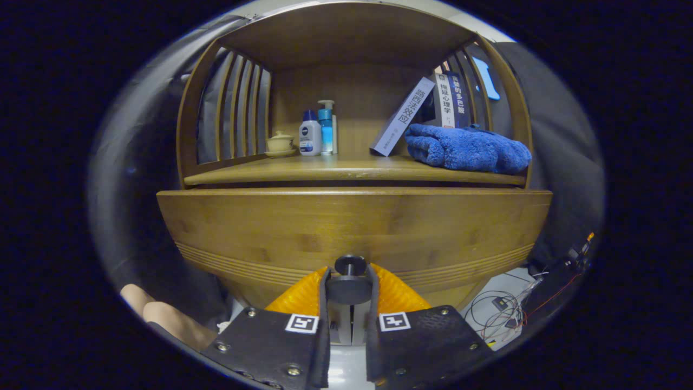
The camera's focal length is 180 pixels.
If I drew a straight line from the blue pump bottle at [325, 127] to pixel [255, 107], how long would it be? A rough figure will do.
=> 23 centimeters.
Say the depth of the drawer at [270, 227]. A rough figure will do.
=> 13 centimeters.
Determine whether the small lidded cup at [280, 141] is located at a distance greater than 20 centimeters from the camera.
=> Yes.
Which is further off, the worktop at [335, 172] or the blue pump bottle at [325, 127]?
=> The blue pump bottle.
